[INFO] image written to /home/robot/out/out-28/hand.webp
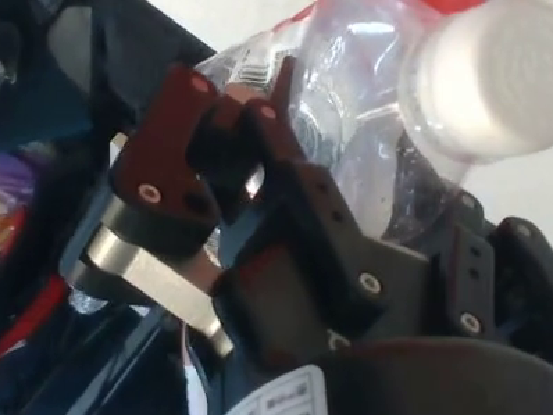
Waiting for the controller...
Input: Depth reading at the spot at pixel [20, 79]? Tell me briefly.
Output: The spot at pixel [20, 79] sits about 2.11 m away.
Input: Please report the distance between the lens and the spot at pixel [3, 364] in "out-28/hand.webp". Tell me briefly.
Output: Around 4.51 m.
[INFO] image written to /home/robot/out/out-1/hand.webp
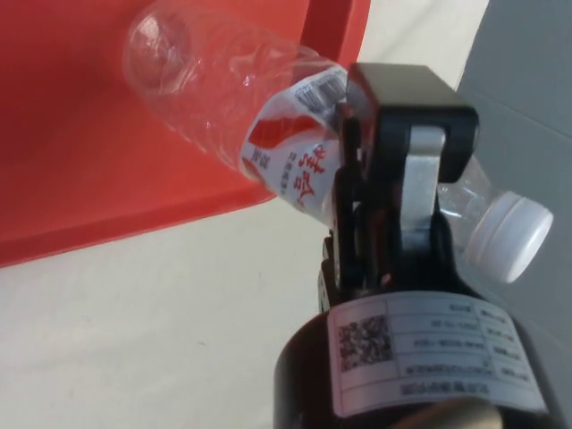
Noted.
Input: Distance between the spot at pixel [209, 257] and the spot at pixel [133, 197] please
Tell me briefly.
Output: About 0.11 m apart.
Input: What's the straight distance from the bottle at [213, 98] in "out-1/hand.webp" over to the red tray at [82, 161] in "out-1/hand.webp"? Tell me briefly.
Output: Estimated: 0.13 m.
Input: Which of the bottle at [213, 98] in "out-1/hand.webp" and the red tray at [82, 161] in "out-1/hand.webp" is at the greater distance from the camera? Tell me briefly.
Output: The farther one is the red tray.
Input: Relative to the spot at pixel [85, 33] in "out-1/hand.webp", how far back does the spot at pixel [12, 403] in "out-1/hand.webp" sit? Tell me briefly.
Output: Roughly 0.12 m farther from the camera.
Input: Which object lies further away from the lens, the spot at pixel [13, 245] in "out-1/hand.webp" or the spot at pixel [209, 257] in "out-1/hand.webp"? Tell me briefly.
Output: The spot at pixel [209, 257] in "out-1/hand.webp" is further.
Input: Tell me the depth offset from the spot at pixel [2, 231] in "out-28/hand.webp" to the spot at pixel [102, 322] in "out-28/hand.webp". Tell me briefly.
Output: Around 1.79 m, I think.
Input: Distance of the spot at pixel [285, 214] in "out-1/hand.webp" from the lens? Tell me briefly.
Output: The camera is 0.51 m from the spot at pixel [285, 214] in "out-1/hand.webp".
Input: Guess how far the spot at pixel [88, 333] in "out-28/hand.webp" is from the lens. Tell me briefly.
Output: Around 4.42 m.
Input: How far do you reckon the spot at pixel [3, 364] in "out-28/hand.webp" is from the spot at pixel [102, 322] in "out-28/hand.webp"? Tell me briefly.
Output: They're about 0.61 m apart.
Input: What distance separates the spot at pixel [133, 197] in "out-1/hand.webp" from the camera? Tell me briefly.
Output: 0.38 m or so.
